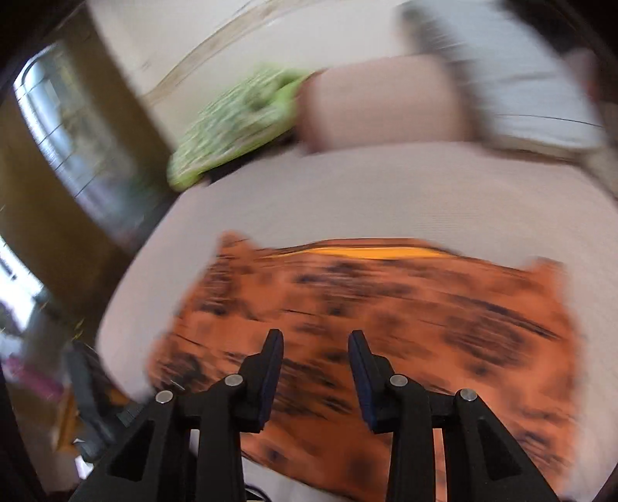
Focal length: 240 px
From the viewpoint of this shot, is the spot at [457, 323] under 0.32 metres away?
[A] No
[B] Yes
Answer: B
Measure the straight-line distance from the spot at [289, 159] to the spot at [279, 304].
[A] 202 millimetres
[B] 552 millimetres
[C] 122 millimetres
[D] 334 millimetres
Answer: B
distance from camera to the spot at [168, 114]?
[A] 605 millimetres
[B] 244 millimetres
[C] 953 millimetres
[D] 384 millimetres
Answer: C
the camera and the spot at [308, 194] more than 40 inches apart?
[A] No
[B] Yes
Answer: A
